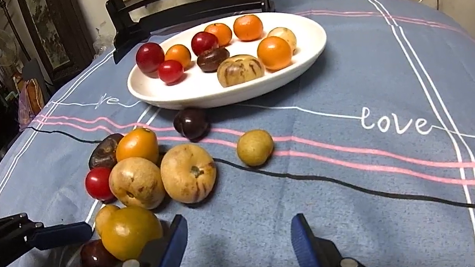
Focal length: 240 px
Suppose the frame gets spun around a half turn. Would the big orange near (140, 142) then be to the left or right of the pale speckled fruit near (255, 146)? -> right
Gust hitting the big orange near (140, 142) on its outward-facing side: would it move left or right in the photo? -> right
